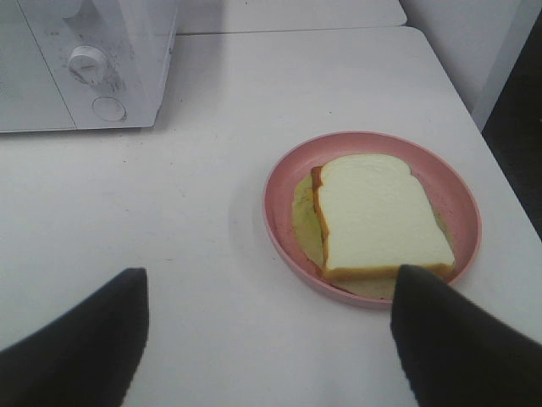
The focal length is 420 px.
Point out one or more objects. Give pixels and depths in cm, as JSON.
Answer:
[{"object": "white counter", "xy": [212, 230], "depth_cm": 42.8}, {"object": "sandwich", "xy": [381, 216], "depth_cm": 37.8}, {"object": "pink plate", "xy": [284, 181], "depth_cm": 44.9}]

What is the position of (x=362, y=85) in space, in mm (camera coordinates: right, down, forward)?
(127, -141, 590)

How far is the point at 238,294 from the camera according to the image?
37.9 centimetres

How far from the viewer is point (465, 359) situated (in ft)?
0.275

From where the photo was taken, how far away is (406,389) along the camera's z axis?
1.058ft

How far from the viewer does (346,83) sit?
0.593 m

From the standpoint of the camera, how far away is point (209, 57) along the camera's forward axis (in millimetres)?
644

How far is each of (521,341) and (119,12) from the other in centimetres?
42.9

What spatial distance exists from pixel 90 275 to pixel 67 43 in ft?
0.761

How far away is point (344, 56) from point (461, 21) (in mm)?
165

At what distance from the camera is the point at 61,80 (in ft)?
1.518

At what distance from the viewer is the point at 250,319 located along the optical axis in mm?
362

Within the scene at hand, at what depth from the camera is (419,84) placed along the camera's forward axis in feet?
1.934

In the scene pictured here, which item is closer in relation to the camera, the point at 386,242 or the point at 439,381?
the point at 439,381

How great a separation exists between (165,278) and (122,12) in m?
0.257

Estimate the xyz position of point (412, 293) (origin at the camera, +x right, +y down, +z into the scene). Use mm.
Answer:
(36, 27, 107)

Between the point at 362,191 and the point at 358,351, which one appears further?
the point at 362,191

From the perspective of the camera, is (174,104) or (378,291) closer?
(378,291)
